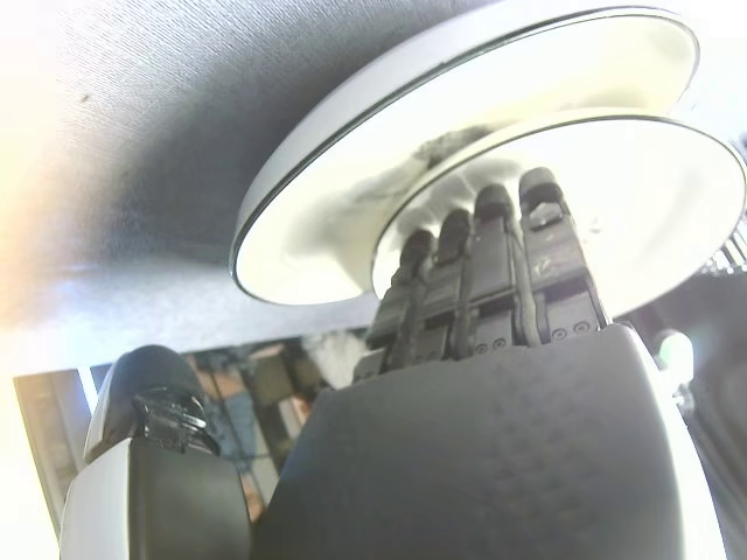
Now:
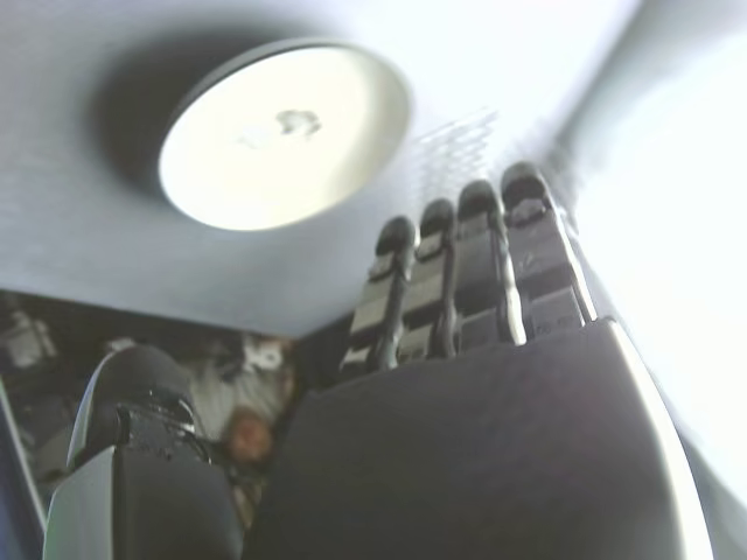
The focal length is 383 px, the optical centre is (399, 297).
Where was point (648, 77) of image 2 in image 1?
out of view
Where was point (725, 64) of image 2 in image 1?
out of view
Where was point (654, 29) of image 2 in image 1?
out of view
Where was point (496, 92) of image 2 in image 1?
out of view
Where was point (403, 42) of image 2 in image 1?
out of view
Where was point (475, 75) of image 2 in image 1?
out of view
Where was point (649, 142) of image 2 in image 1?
out of view
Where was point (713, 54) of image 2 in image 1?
out of view
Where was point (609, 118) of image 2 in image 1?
out of view
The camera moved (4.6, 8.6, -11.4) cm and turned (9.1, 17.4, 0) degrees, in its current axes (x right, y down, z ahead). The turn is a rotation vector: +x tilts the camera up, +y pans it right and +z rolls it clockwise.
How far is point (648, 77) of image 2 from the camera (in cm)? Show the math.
In image 1: out of view, so can't triangulate
Depth by eye ≈ 43.9 cm
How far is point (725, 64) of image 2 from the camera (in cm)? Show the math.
In image 1: out of view, so can't triangulate
Depth by eye ≈ 38.2 cm
